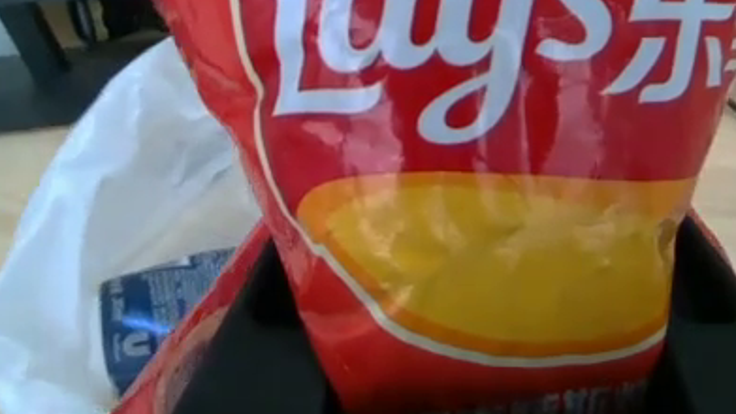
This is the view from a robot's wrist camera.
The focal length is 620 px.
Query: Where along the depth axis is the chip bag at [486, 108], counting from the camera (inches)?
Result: 2.3 in.
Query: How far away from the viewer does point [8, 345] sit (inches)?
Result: 8.3 in.
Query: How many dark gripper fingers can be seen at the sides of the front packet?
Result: Two
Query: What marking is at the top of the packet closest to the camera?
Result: White Lay's brand lettering
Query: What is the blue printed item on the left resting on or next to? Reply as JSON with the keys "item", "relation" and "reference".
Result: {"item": "blue printed item", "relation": "next to", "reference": "white plastic bag"}
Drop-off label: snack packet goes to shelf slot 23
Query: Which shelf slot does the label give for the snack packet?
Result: The label says the snack packet goes to shelf slot 23.
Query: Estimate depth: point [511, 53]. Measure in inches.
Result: 2.2 in.
